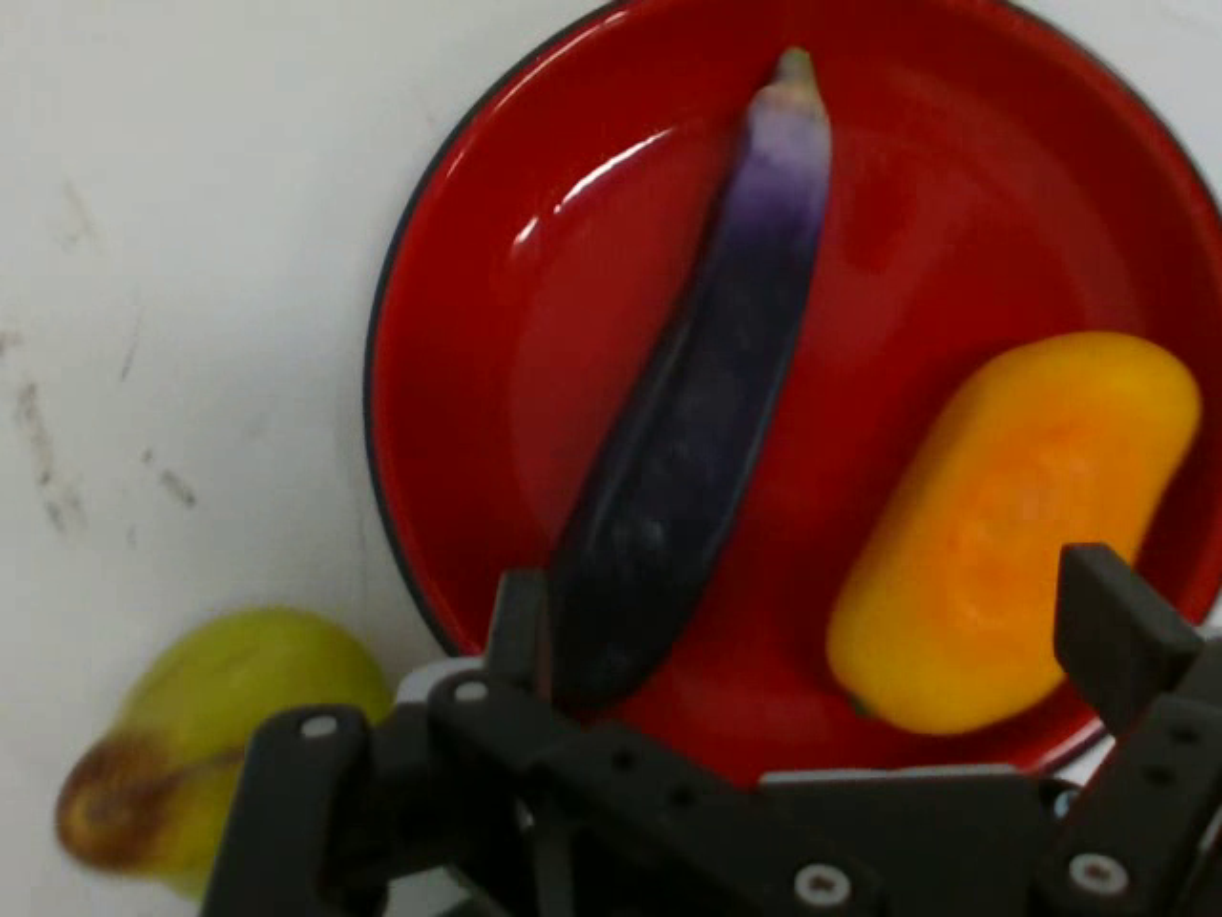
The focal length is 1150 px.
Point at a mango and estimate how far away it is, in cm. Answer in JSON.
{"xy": [1012, 526], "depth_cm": 28.1}
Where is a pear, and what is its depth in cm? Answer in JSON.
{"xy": [209, 736], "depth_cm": 27.5}
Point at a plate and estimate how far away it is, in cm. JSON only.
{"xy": [476, 383], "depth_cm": 34.3}
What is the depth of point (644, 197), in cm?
35.0
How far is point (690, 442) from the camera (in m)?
0.289
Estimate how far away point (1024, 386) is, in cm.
29.1
